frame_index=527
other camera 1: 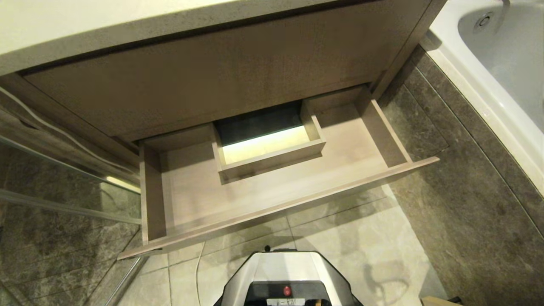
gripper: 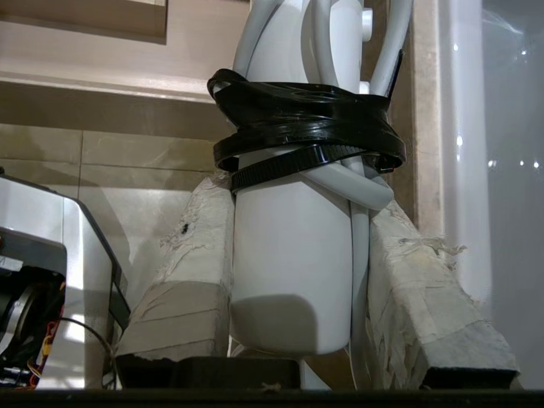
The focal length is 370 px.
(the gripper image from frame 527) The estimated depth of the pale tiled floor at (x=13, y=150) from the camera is 89.5 cm.
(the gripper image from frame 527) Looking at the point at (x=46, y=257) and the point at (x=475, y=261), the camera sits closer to the point at (x=475, y=261).
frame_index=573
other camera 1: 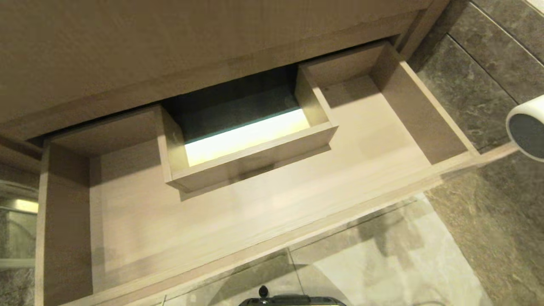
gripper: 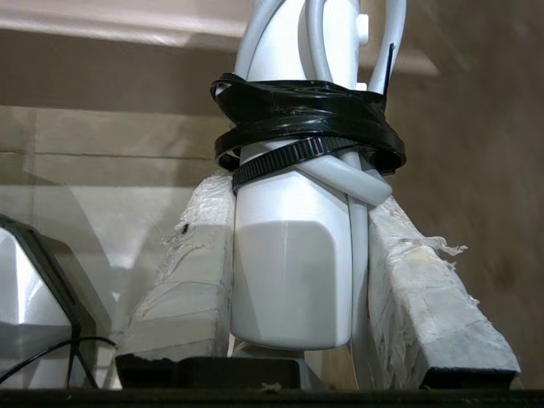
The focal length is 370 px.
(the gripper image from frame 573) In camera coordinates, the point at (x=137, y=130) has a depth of 71.2 cm.
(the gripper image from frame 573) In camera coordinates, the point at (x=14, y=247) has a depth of 45.4 cm.
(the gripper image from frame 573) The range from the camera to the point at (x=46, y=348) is 45.9 cm.
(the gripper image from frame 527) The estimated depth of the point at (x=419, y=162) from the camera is 55.1 cm.
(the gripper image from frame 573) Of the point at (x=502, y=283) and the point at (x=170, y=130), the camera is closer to the point at (x=502, y=283).
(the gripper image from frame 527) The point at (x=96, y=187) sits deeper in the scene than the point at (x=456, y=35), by 37.6 cm.
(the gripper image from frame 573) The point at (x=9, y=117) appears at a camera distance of 65.3 cm.
